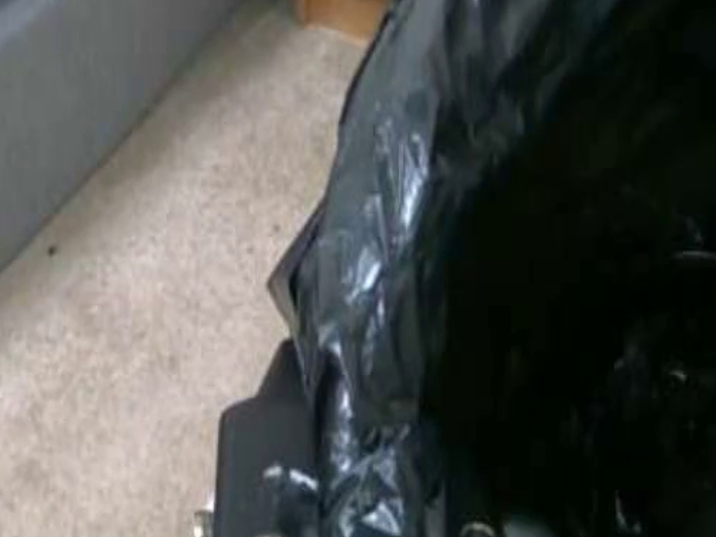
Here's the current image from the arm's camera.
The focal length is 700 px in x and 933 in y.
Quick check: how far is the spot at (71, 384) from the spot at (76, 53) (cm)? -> Around 26.3 cm, point to point.
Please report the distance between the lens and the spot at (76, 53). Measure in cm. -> Maybe 69.1 cm.
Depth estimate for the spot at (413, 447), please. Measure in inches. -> Estimated at 4.2 in.
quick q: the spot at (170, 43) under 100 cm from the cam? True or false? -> true
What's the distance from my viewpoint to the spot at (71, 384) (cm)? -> Estimated at 59.2 cm.
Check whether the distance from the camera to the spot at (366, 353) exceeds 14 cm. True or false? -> false
